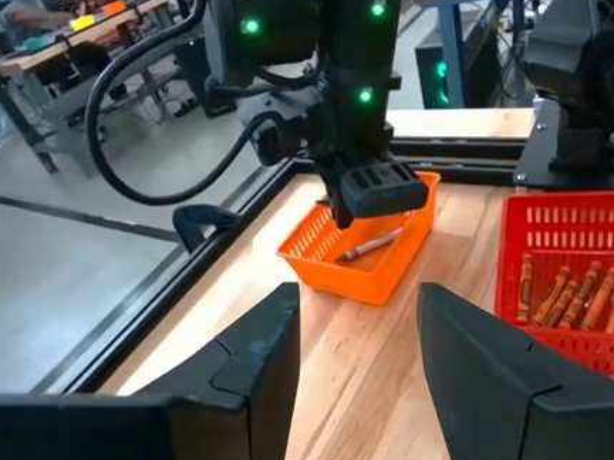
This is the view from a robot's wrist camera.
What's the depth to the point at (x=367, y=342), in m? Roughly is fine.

Looking through the camera, the point at (x=367, y=342) is about 0.40 meters away.

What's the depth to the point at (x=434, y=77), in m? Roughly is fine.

Looking through the camera, the point at (x=434, y=77) is about 1.97 meters away.

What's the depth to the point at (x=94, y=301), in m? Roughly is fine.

Looking through the camera, the point at (x=94, y=301) is about 2.10 meters away.

